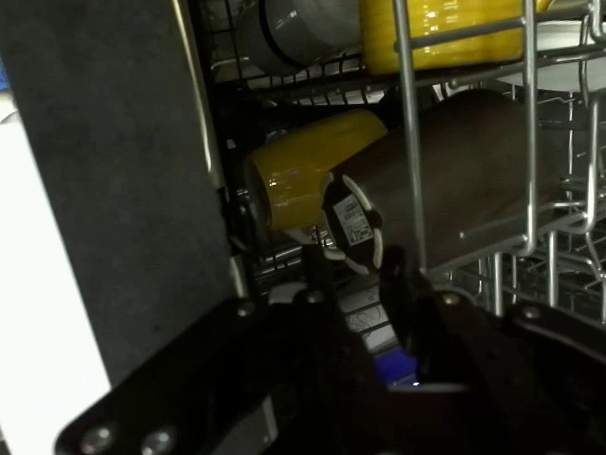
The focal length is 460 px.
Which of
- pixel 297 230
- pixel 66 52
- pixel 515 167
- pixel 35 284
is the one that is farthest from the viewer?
pixel 297 230

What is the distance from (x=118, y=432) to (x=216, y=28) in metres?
0.563

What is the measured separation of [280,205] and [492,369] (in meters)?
0.266

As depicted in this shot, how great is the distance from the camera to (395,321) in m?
0.163

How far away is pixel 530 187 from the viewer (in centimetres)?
20.4

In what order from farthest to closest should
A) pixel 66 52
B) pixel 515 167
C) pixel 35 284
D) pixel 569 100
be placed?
1. pixel 569 100
2. pixel 515 167
3. pixel 35 284
4. pixel 66 52

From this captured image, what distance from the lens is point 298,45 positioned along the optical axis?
35.9 centimetres

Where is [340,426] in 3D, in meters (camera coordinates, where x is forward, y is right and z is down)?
(0.074, 0.006, 0.032)

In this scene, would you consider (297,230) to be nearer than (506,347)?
No

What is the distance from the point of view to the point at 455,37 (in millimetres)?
170

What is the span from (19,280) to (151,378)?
0.239 feet

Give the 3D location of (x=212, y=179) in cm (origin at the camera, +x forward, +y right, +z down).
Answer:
(11.6, -2.3, -1.2)

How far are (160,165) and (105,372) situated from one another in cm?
5.4

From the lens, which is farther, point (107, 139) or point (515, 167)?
point (515, 167)

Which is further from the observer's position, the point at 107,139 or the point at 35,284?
the point at 35,284

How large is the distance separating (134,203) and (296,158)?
0.251 m

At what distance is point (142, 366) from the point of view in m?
0.095

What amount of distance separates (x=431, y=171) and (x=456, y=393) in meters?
0.162

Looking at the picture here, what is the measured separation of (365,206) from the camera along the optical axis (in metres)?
0.241

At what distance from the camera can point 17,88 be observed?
92 millimetres

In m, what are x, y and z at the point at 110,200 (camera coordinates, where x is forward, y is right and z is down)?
(0.105, -0.045, -0.006)

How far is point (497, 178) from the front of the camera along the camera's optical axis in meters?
0.243

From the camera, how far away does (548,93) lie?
2.080ft
